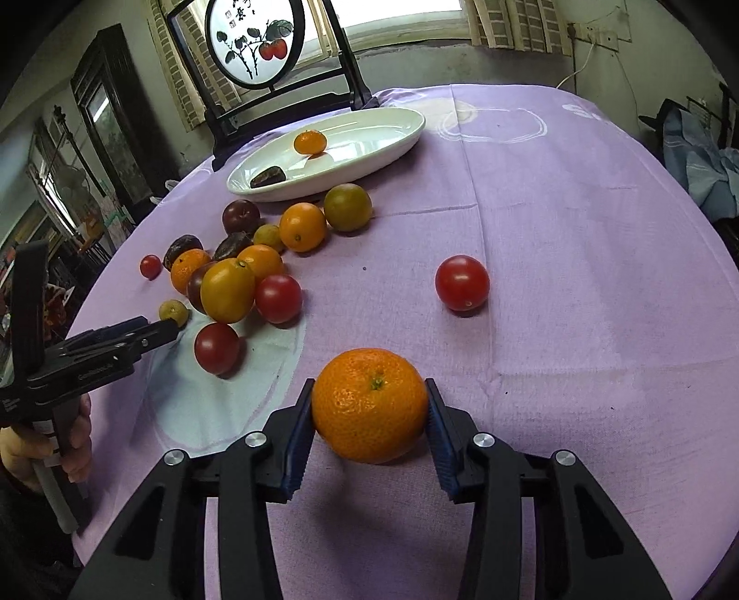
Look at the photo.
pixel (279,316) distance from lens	164 millimeters
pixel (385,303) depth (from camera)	165 millimeters
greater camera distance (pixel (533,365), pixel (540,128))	pixel (540,128)
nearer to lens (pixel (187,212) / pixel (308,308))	pixel (308,308)
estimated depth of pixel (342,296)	176 millimeters
